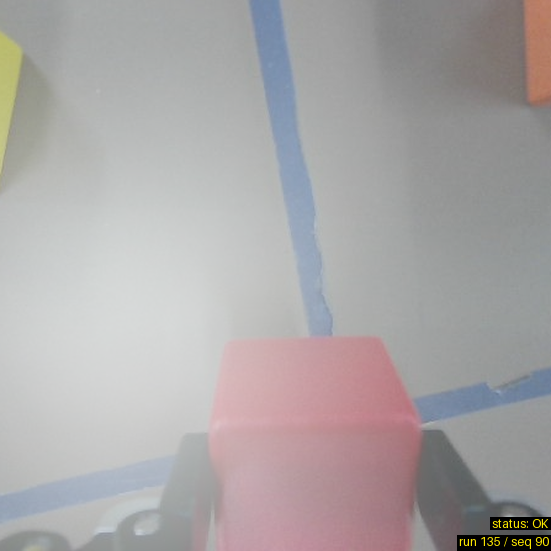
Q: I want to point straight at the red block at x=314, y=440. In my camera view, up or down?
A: Up.
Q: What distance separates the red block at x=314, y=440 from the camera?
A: 13.3 cm.
